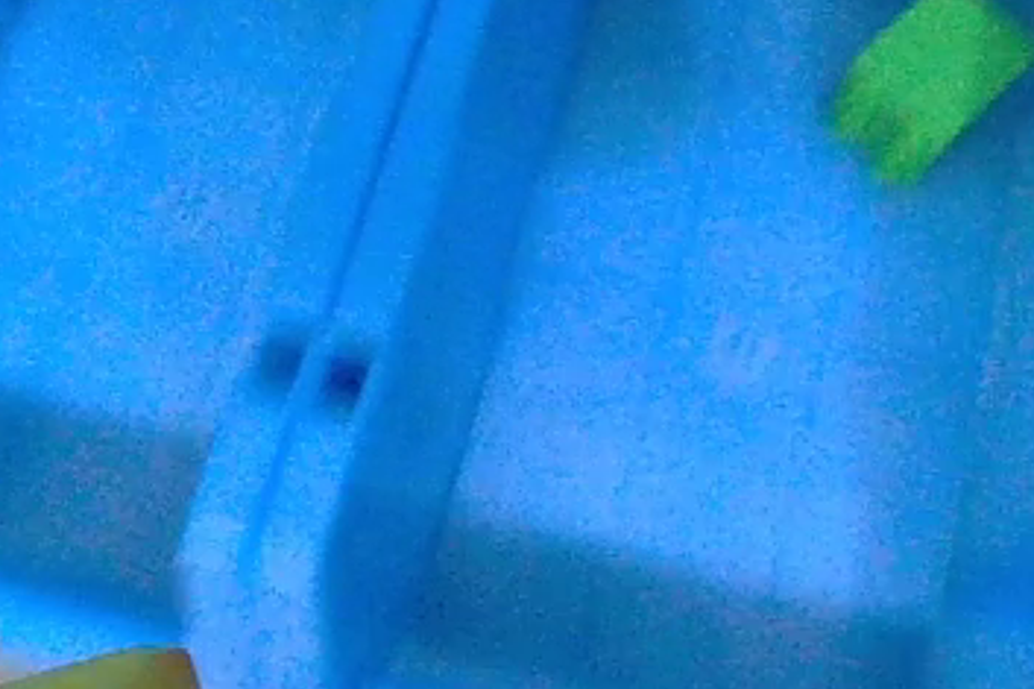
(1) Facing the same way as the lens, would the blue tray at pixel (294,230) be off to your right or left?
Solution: left
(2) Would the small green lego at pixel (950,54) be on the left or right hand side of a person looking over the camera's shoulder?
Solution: right
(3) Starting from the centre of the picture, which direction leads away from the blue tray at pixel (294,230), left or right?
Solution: right
